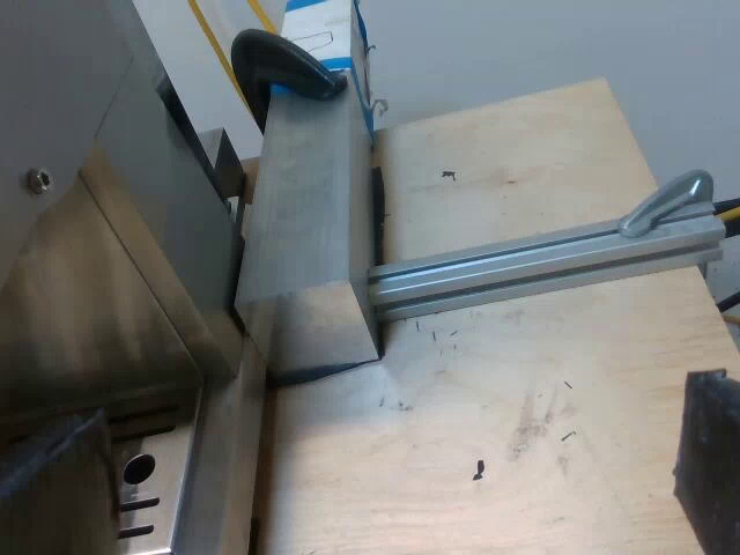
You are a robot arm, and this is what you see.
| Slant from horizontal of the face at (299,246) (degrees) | 1 |
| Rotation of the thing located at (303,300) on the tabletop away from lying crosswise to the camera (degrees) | 90 |
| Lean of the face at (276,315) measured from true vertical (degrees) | 1 |
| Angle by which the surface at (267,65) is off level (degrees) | 87 |
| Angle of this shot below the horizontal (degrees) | 41 |
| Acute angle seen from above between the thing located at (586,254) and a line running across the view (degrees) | 1 |
